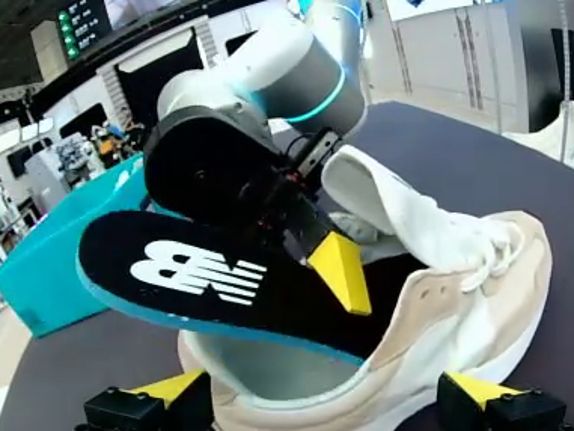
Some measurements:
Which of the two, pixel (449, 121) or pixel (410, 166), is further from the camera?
pixel (449, 121)
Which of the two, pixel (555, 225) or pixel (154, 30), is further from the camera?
pixel (154, 30)
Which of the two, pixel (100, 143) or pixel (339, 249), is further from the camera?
pixel (100, 143)
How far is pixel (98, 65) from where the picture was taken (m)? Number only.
6.201
